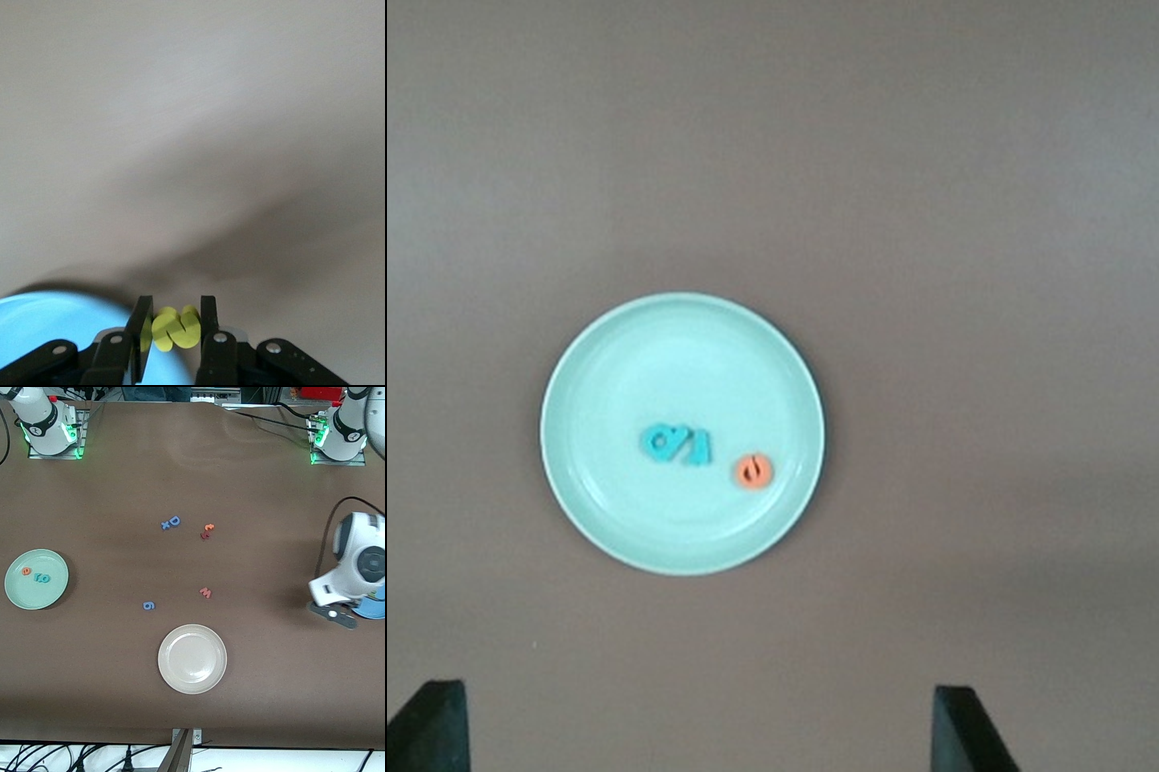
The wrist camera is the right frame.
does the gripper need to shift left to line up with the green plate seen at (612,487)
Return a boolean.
True

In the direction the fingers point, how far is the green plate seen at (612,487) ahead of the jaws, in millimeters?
About 412 millimeters

